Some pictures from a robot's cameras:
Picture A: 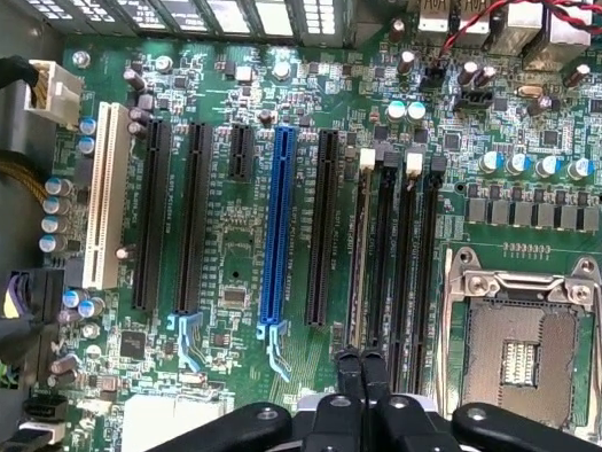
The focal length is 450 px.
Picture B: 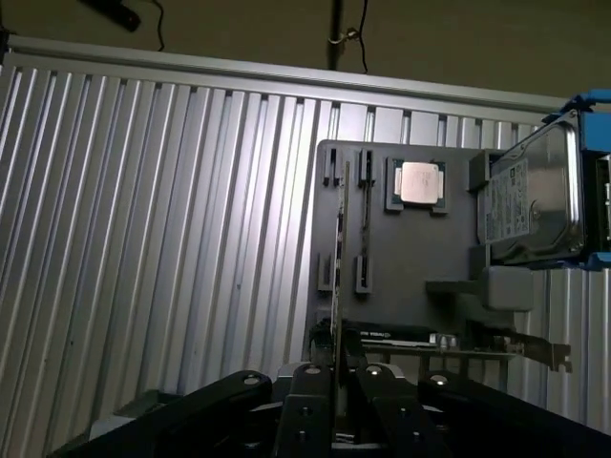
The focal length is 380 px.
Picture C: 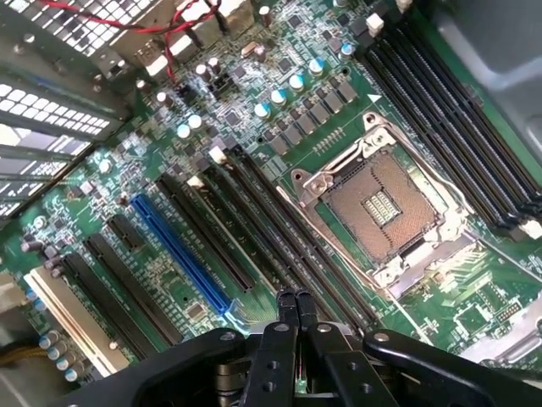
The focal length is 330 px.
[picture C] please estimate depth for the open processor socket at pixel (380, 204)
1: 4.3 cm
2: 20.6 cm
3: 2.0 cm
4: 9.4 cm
2
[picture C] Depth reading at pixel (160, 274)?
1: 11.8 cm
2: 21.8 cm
2
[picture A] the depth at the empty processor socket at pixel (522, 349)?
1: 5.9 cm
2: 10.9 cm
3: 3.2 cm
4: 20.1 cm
4
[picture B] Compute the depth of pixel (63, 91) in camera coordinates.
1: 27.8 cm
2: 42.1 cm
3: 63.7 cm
2
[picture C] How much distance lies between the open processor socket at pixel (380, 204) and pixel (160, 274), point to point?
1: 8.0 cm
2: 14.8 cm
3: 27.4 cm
2
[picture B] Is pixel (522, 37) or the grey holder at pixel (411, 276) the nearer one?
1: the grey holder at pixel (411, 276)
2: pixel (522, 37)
1
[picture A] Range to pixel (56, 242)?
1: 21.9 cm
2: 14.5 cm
1
